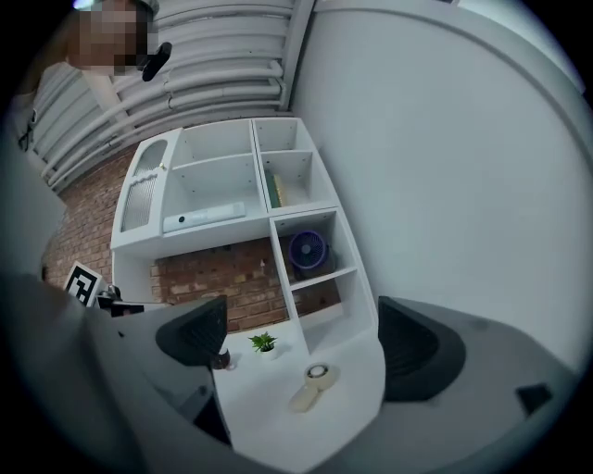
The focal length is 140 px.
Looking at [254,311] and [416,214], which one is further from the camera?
[254,311]

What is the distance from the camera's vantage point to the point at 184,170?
509 mm

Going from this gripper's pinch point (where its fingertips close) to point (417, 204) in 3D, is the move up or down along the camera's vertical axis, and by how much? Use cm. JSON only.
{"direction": "up", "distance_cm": 14.6}

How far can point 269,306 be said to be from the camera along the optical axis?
0.680m

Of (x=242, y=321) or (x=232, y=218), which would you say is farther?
(x=242, y=321)

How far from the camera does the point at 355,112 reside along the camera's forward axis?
0.508 meters

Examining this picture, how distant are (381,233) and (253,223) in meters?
0.507

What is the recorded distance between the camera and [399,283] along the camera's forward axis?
0.440m

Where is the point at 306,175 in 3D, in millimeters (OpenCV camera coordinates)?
(50, -332, 768)

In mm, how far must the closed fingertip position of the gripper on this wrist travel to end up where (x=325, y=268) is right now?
437

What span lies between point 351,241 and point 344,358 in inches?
15.93

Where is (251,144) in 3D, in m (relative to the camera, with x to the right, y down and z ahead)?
(-0.220, -0.425, 0.589)

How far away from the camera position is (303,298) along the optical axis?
0.727 metres

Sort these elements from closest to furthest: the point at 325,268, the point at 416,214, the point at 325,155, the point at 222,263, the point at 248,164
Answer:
the point at 416,214 < the point at 325,268 < the point at 248,164 < the point at 222,263 < the point at 325,155

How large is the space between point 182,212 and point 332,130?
3.038 feet

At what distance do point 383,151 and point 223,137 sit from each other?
0.866 meters

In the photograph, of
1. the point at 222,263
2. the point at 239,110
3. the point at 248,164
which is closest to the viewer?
the point at 248,164

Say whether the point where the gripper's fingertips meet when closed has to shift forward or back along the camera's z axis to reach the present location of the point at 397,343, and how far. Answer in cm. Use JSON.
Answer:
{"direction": "back", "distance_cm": 5.4}

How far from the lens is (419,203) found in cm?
35.6

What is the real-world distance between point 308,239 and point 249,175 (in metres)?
0.465

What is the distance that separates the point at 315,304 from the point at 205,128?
3.896 feet

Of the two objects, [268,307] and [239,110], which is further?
[239,110]

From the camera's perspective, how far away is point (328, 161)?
2.642 feet

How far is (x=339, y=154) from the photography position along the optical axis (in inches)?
27.23

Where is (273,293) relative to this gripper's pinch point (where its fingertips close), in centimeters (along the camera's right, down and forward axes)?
(-12.0, 27.2, 60.0)

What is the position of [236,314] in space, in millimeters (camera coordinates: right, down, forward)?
(-315, 421, 633)

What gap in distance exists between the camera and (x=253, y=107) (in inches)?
46.13
